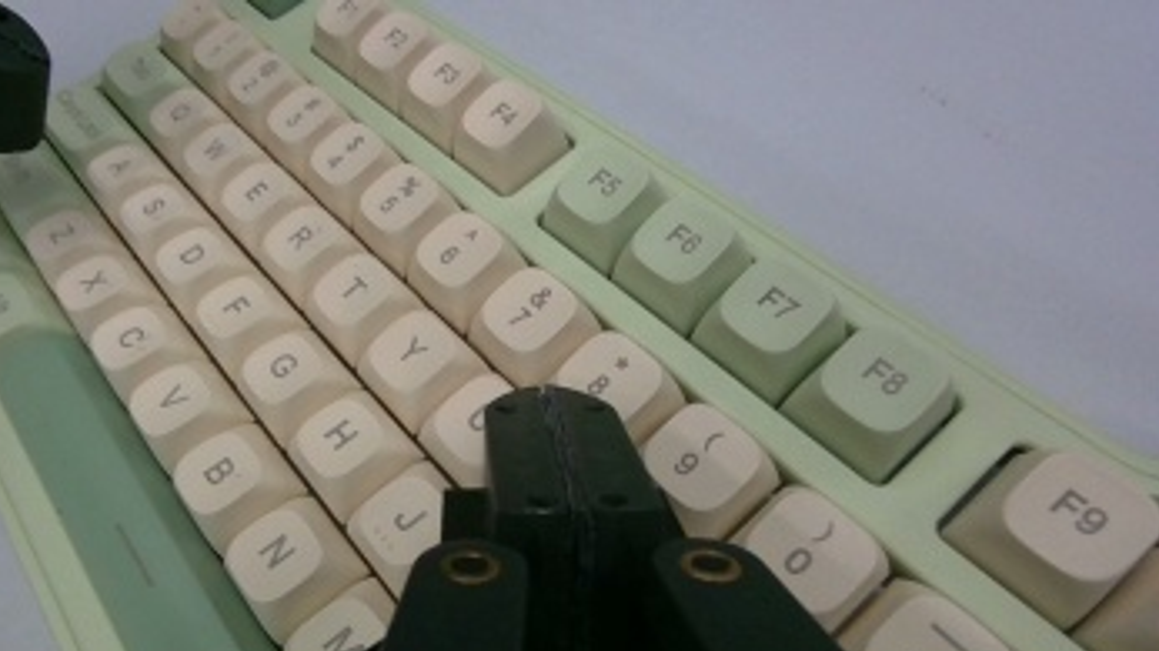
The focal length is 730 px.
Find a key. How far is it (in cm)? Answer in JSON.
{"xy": [1057, 525], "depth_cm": 9.2}
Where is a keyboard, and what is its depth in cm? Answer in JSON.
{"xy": [322, 238], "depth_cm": 14.3}
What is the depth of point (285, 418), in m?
0.12
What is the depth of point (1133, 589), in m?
0.09
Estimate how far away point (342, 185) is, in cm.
14.8
